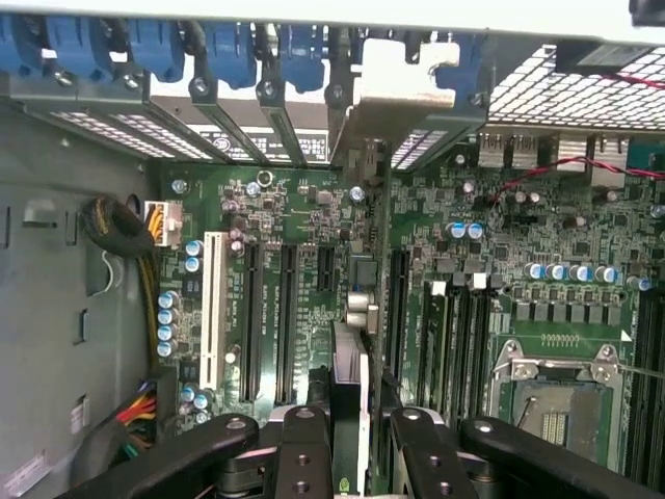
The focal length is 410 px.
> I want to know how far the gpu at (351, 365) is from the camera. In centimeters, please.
13.2 cm.
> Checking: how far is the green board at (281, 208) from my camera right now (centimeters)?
About 23.1 cm.
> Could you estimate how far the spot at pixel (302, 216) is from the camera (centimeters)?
That's 23.1 cm.
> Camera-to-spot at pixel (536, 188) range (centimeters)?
That's 22.9 cm.
